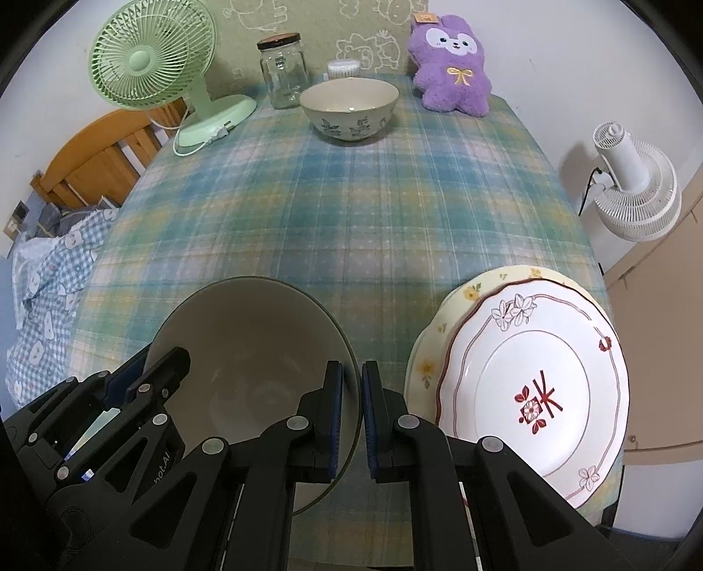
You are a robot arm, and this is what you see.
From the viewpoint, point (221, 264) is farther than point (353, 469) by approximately 7.9 cm.
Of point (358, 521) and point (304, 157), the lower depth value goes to point (358, 521).
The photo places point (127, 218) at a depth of 30.6 cm.
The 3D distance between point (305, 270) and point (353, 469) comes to 17.1 cm.
